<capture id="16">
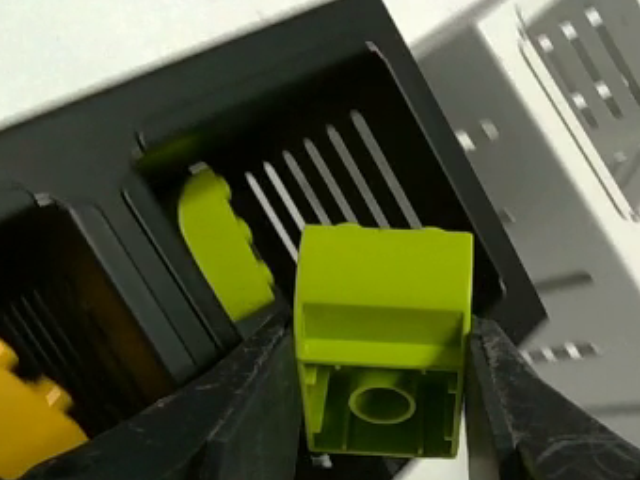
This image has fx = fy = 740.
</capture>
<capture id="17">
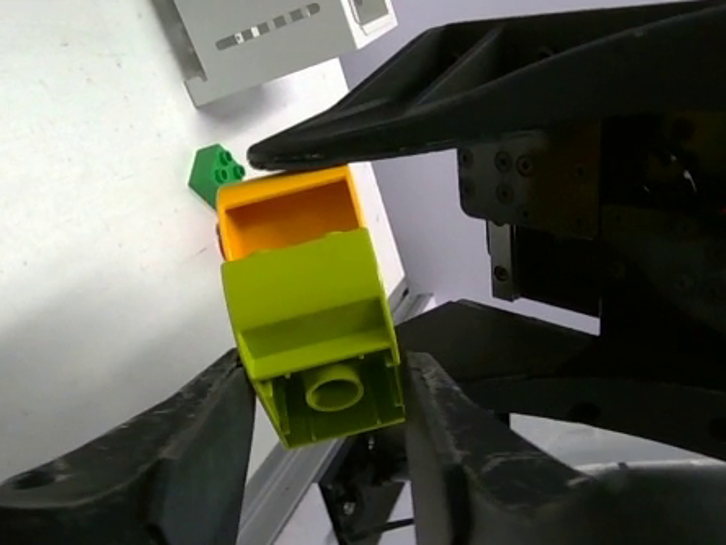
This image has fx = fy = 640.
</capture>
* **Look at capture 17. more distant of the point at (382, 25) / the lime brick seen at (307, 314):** the point at (382, 25)
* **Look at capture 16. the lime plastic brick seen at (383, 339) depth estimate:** 0.136 m
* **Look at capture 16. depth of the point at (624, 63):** 0.288 m
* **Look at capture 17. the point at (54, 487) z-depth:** 0.069 m
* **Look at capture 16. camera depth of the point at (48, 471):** 0.076 m
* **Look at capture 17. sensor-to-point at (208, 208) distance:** 0.453 m
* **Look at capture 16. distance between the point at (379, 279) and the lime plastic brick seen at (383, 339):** 0.012 m
